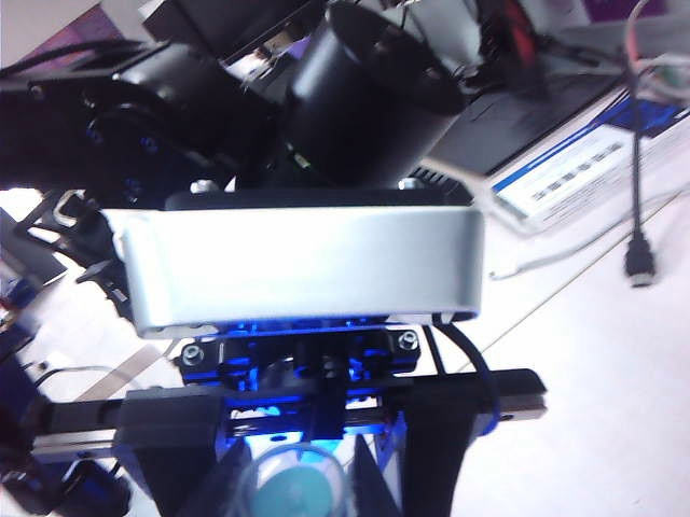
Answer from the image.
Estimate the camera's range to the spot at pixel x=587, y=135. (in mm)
The camera is 536 mm from the spot at pixel x=587, y=135.
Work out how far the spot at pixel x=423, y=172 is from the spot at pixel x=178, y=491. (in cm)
Roughly 55.0 cm in a straight line.
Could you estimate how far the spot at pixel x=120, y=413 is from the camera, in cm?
Roughly 14.6 cm from the viewpoint.
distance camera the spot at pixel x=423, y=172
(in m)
Roughly 0.645 m.
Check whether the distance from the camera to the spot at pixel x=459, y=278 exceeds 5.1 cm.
Yes.
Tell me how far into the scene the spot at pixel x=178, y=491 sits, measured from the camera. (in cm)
Close to 14.5 cm.
